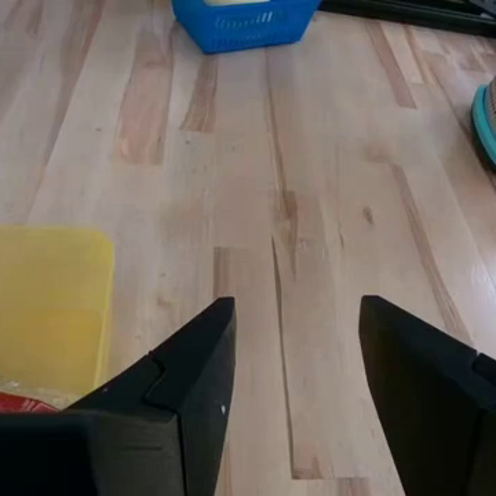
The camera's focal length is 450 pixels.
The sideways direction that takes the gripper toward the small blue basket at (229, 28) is left.
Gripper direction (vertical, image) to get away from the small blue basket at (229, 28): down.
